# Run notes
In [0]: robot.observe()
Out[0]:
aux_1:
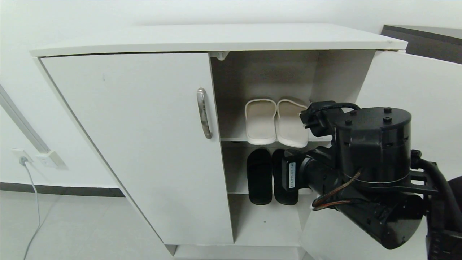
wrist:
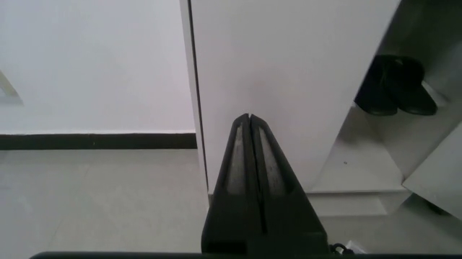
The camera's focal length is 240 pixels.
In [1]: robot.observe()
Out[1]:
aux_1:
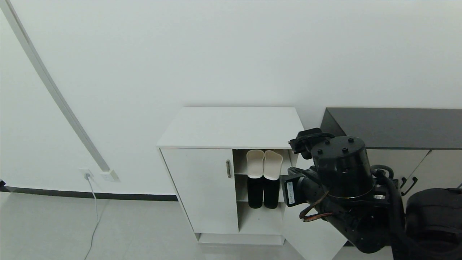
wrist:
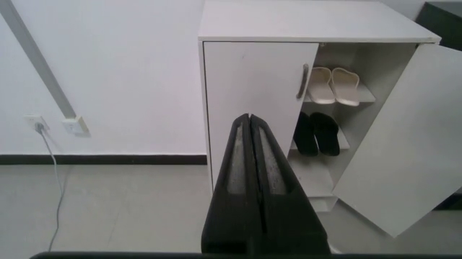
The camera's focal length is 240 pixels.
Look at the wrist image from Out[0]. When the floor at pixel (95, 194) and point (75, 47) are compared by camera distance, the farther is the floor at pixel (95, 194).
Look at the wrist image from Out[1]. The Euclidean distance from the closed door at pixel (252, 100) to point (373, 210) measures 620 mm.
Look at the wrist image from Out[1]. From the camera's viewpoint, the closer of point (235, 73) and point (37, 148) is point (235, 73).
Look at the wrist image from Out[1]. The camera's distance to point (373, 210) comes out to 824 mm.
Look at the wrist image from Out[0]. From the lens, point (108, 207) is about 668 mm away.
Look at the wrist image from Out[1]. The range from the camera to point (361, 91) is 709 mm.
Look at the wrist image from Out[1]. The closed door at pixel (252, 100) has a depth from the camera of 578 mm.
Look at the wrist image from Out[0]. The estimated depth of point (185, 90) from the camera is 659 mm.
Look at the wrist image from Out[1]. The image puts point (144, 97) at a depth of 902 mm.
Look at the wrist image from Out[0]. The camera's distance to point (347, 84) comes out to 344 mm.
